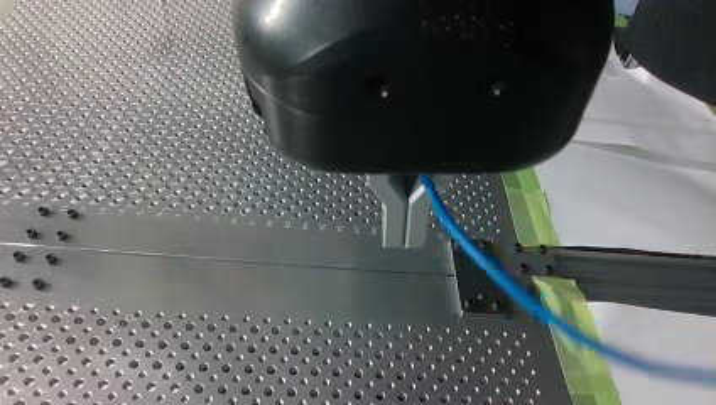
From where the picture was taken, the green tape at 529,203 is about 65.7 centimetres away.
The point at 644,206 lies at roughly 68.8 centimetres from the camera.
The estimated depth of the point at 644,277 from the camera is 61.0 centimetres.
